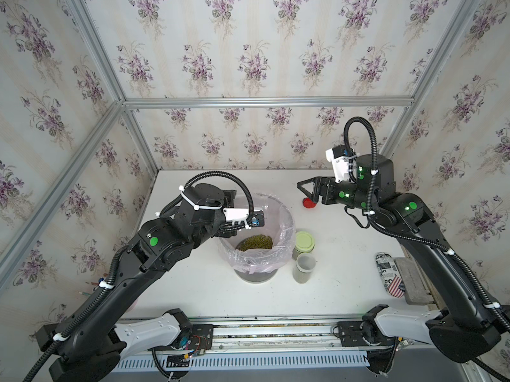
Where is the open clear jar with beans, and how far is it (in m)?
(302, 272), 0.786 m
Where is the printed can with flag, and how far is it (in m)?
(388, 272), 0.852 m
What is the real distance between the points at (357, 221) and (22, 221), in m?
0.80
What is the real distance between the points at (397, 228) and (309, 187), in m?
0.72
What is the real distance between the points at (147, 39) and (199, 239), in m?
0.76
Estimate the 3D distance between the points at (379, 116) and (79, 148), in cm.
117.6
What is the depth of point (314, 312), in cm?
80.3
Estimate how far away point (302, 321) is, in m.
0.78
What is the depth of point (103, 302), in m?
0.37
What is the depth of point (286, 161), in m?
1.24
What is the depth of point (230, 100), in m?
0.98
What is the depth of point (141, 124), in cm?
105.7
